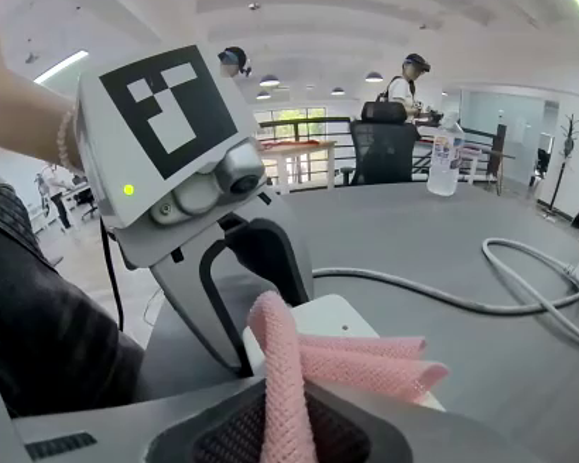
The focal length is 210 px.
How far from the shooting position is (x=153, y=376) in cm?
13.0

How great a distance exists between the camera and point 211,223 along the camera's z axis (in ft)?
0.42

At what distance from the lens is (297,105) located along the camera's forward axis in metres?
4.78

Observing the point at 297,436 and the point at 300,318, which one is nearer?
the point at 297,436

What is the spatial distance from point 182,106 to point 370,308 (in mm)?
204

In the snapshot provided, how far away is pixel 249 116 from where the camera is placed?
0.12m

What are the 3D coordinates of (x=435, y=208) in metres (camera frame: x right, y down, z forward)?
(0.306, -0.058, 0.402)

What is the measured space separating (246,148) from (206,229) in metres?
0.05

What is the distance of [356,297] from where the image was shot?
199 mm

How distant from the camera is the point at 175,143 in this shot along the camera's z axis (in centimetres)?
8.9

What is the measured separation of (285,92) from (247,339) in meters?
5.72

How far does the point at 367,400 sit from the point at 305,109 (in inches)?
218.96

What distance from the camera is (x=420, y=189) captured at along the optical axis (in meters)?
0.52

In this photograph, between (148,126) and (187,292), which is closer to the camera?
(148,126)

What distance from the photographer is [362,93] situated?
4.48m

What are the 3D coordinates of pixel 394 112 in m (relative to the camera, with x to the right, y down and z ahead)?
(0.831, -0.984, 1.552)

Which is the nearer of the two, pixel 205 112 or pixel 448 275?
pixel 205 112

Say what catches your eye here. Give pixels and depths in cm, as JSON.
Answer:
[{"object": "power strip", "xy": [333, 321], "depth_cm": 13.9}]
